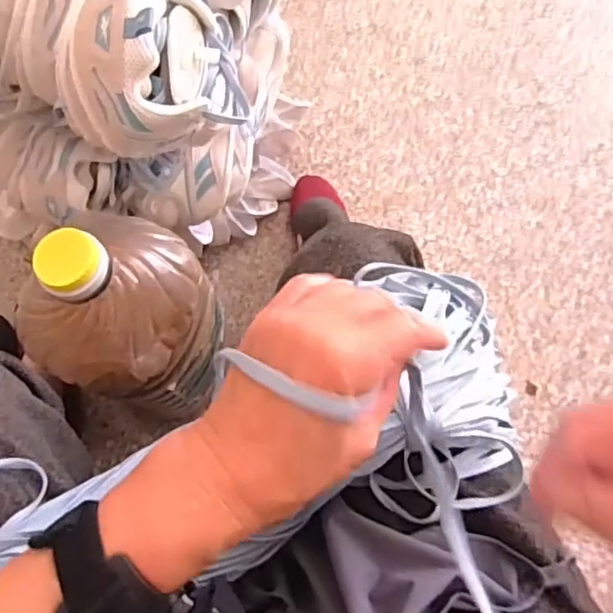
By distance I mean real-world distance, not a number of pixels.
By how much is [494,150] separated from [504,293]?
249 millimetres

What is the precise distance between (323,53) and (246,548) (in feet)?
2.911

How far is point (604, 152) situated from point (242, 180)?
652 mm

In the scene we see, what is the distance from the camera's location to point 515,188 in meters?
0.994

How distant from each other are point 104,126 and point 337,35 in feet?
2.430

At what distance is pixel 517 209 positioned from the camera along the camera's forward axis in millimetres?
983

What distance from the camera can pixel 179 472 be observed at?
26.7cm

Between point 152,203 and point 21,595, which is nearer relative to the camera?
point 21,595

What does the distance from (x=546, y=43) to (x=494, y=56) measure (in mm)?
95

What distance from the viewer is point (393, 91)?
1037 mm

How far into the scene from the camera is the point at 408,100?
1.033 metres

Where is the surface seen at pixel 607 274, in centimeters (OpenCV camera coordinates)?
(43.8, -5.5, 95.5)

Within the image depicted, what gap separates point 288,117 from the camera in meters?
0.855

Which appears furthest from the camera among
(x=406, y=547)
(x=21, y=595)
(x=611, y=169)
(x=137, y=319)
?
(x=611, y=169)

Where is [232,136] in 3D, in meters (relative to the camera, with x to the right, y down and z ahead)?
(-0.089, -0.202, 0.684)

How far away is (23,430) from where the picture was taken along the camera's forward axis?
17.06 inches

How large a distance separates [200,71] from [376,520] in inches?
14.07

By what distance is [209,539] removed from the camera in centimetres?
25.8

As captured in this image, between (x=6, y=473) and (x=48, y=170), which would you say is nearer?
(x=6, y=473)

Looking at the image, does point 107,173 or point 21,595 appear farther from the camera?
point 107,173

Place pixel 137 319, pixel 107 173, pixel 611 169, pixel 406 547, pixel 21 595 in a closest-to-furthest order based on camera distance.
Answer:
1. pixel 21 595
2. pixel 406 547
3. pixel 137 319
4. pixel 107 173
5. pixel 611 169

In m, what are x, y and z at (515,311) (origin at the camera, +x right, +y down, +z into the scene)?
(0.299, 0.001, 0.932)

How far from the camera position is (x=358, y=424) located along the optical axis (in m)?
0.276
